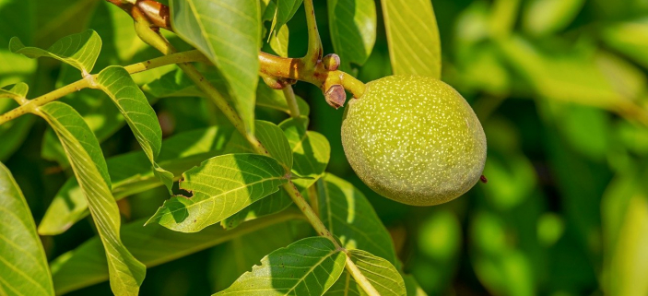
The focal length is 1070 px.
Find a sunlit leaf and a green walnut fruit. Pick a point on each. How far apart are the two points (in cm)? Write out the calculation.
Sunlit leaf: pixel (135, 174), depth ≈ 41.4 cm
Green walnut fruit: pixel (414, 139), depth ≈ 33.8 cm
Offset in the image plane ≈ 10.3 cm
Depth offset = 41.4 − 33.8 = 7.6 cm
Straight-line distance = √(offset in the image plane² + depth offset²) = √(10.3² + 7.6²) = 12.8 cm
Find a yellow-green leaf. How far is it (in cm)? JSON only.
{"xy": [220, 191], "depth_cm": 33.2}
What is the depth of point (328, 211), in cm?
39.6
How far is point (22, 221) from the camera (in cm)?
34.4
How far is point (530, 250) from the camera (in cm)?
55.9
